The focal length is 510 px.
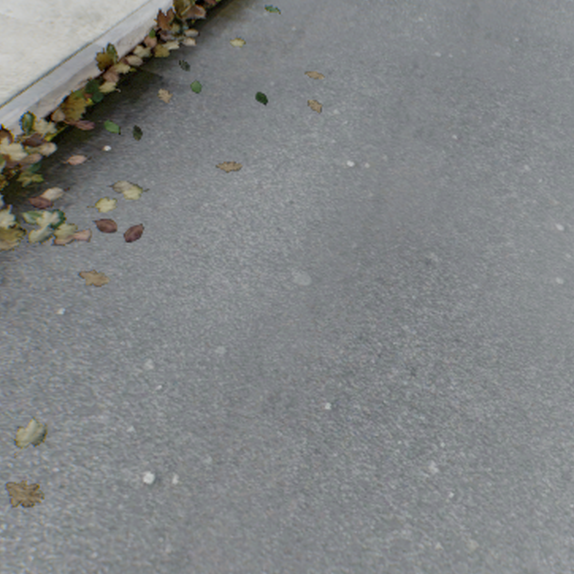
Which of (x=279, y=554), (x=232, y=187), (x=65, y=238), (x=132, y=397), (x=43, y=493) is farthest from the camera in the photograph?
(x=232, y=187)

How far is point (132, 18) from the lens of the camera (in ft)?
16.0

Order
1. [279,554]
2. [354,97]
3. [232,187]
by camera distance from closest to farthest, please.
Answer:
1. [279,554]
2. [232,187]
3. [354,97]

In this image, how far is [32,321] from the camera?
3276 mm

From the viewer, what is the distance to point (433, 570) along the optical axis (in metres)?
2.37

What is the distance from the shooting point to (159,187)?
3914mm

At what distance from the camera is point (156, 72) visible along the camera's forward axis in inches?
187

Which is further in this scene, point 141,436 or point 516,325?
point 516,325

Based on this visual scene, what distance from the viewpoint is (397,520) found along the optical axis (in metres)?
2.50

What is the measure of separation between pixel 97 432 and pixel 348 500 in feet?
4.48

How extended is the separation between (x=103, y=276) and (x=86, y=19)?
276 cm

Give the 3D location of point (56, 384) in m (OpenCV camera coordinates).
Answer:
(-1.24, 0.54, 3.03)

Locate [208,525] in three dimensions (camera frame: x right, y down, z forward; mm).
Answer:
(-363, 1168, 2555)

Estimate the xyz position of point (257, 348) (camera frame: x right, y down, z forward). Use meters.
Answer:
(-0.15, 0.37, 3.11)

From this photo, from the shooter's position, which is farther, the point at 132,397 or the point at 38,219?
the point at 38,219

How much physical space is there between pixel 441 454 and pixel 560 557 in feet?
2.48

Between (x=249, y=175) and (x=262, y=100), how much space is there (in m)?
0.94

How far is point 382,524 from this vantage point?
8.20ft

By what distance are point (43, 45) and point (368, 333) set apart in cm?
369

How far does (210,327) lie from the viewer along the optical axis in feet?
10.5

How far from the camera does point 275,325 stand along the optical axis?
126 inches

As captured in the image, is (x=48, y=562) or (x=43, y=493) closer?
(x=48, y=562)

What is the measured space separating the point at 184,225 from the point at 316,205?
942mm
